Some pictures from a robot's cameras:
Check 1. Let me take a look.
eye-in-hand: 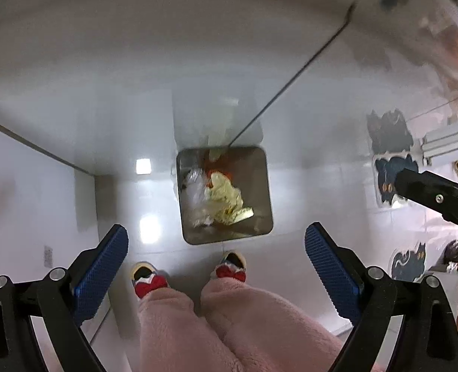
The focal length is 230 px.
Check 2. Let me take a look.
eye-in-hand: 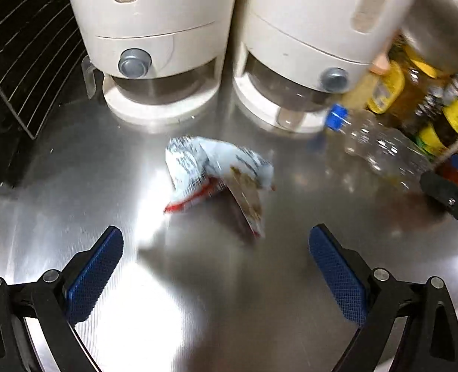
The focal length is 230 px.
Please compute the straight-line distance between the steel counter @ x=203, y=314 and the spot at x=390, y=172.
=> Somewhere around 255 mm.
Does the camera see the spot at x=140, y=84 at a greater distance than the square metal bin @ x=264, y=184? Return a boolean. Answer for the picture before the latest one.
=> False
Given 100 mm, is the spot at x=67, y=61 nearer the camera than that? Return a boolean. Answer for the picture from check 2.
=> False
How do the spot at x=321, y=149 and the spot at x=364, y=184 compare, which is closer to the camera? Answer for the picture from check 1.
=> Closer: the spot at x=321, y=149
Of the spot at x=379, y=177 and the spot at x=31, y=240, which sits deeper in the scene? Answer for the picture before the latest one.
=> The spot at x=379, y=177 is farther.
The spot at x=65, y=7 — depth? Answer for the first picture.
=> The depth is 73 mm.
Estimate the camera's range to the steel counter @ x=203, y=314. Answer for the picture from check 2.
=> Depth: 173 mm.
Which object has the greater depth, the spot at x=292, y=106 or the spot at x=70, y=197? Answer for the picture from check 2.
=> My answer is the spot at x=292, y=106.
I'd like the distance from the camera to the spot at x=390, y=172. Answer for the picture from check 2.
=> Somewhere near 229 mm.
